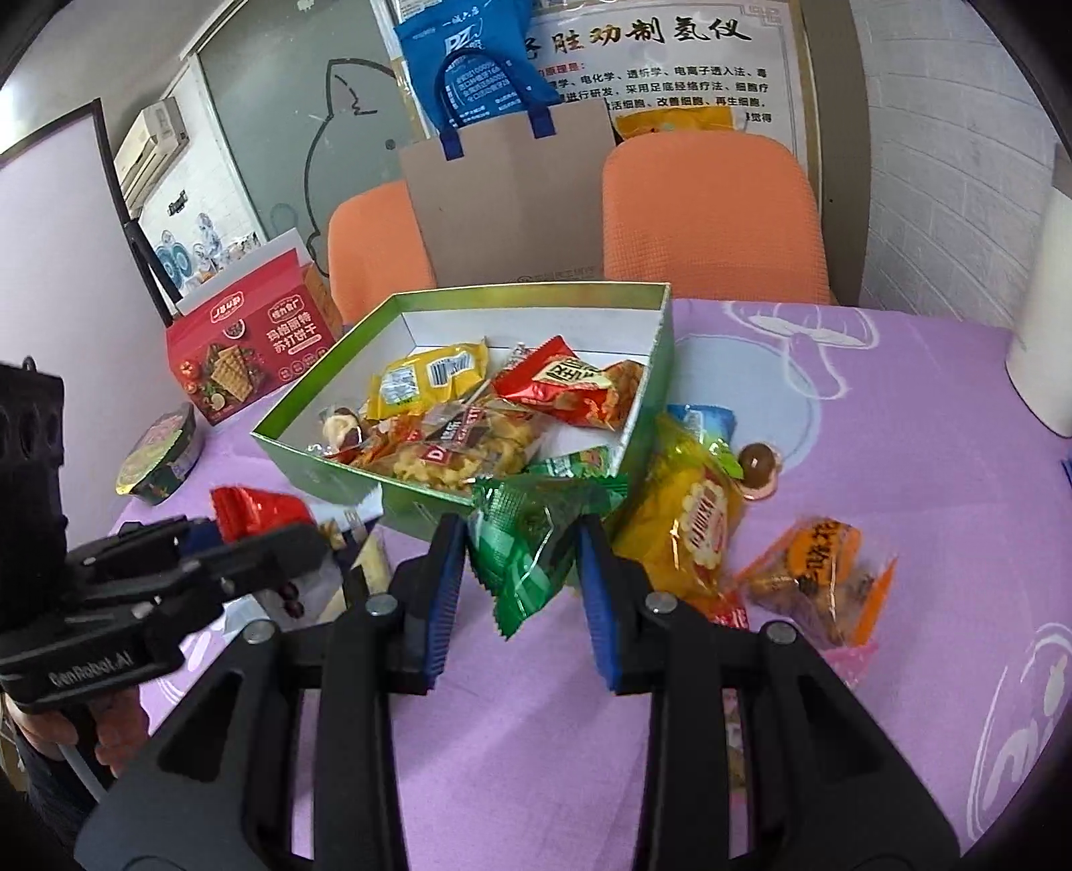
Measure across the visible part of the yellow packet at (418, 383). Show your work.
Actual span ~ 10.2 cm
Edges: (369, 395), (486, 367)
Span in the image = sqrt((486 - 369)**2 + (395 - 367)**2) = 120 px
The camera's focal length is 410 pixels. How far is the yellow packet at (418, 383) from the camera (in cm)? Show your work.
Depth = focal length * actual span / span in the image = 410 * 10.2 / 120 = 34.9 cm
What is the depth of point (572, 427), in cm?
29.3
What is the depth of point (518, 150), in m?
0.63
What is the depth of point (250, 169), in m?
1.08
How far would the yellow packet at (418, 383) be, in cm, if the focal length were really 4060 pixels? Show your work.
Depth = focal length * actual span / span in the image = 4060 * 10.2 / 120 = 345.1 cm
